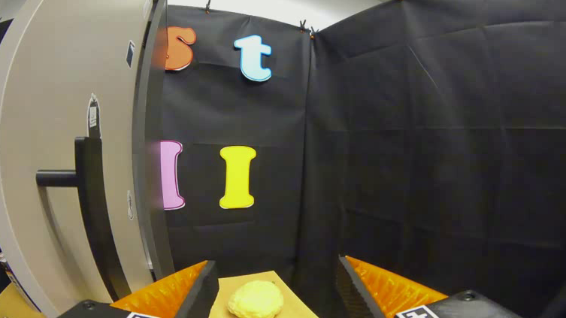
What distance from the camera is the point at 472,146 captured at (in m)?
0.471

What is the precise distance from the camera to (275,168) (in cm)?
102.8

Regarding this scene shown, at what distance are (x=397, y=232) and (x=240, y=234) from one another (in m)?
0.633

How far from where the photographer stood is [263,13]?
1.047m

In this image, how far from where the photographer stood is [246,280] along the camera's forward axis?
2.508 ft

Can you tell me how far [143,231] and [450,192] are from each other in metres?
0.699

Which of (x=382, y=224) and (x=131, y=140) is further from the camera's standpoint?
(x=382, y=224)

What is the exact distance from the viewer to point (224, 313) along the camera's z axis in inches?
22.13

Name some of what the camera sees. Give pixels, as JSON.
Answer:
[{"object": "open cabinet door", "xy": [53, 140]}]

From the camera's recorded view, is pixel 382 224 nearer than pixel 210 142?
Yes

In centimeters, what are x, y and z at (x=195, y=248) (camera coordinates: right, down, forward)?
(-35.8, 42.5, 89.6)

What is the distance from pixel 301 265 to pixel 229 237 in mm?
381

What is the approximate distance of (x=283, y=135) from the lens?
103.5 cm

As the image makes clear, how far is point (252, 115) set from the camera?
973 mm

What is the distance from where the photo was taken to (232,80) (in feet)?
3.025

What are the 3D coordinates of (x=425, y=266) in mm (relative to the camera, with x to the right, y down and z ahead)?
(412, 351, 544)

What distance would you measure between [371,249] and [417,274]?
0.196 metres

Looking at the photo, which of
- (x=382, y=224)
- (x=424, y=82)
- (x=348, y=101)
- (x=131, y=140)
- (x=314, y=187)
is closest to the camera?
(x=131, y=140)
